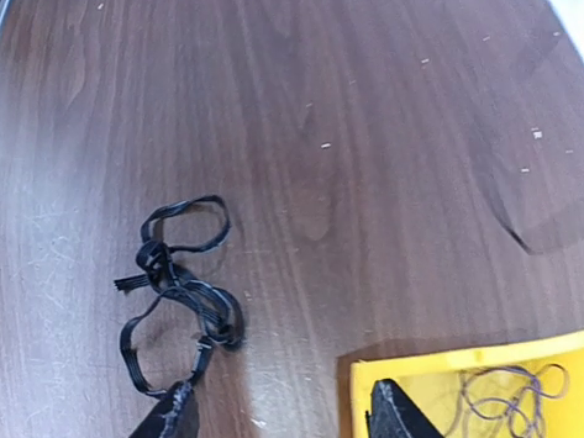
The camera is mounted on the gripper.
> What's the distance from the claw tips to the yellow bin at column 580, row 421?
~26.8cm.
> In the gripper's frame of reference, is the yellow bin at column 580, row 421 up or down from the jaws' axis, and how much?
Down: 15.3cm.
